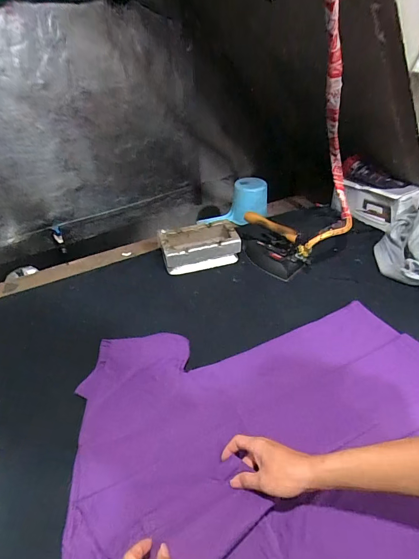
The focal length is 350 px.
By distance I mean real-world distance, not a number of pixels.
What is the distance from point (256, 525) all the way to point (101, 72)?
1212 mm

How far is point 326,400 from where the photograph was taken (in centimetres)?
66.2

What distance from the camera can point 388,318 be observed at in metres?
0.845

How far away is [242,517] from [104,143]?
1.169 metres

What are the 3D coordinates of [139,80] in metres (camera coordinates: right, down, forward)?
(-0.229, -0.646, 1.140)

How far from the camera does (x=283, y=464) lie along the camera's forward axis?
19.03 inches

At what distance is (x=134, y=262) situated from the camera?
1.008 meters

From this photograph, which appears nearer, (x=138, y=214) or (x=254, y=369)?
(x=254, y=369)

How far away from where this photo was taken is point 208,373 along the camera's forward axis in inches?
27.50

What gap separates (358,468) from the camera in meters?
0.451

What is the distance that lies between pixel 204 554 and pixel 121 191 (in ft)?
3.854

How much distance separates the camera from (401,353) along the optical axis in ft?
2.337

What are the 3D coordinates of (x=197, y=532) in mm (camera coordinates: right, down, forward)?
(-18, 363, 490)

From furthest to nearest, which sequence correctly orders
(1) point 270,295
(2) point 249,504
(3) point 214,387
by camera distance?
(1) point 270,295 > (3) point 214,387 > (2) point 249,504

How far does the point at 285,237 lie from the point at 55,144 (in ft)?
2.611

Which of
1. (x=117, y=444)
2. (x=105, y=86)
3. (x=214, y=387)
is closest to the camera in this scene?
(x=117, y=444)

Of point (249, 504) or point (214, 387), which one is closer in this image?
point (249, 504)

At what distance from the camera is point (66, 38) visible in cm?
97.3

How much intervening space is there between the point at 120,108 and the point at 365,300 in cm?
97.8

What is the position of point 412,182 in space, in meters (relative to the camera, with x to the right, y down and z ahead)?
(0.626, -0.300, 1.087)

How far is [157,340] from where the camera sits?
0.761m

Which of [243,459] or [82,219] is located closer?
[243,459]

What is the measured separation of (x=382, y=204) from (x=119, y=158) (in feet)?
2.974
